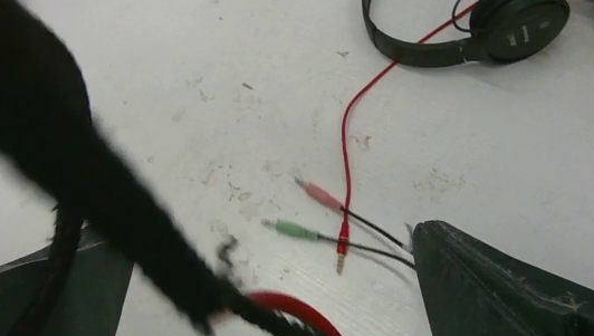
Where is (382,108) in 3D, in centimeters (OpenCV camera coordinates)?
(7.1, -5.0, 40.9)

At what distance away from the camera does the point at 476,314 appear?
106mm

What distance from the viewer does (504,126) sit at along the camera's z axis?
38.1 cm

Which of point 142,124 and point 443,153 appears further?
point 142,124

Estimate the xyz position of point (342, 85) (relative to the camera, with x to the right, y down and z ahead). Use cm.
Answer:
(3.9, -7.3, 42.9)

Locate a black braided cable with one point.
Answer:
(147, 227)

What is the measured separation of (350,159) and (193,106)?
0.158 m

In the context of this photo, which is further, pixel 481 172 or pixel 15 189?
pixel 15 189

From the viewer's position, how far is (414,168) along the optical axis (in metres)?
0.379

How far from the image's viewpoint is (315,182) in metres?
0.389

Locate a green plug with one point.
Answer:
[293, 229]

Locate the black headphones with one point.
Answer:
(518, 19)

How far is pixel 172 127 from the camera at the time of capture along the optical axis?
0.443m

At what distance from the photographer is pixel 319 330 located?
1.094 ft

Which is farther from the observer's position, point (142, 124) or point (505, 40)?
point (142, 124)

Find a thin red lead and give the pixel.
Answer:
[348, 182]

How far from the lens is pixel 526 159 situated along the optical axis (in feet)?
1.197

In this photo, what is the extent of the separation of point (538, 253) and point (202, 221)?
24.9 cm

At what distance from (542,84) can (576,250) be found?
0.138 metres

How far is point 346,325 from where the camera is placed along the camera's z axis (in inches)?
13.12

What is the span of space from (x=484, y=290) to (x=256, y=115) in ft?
1.132
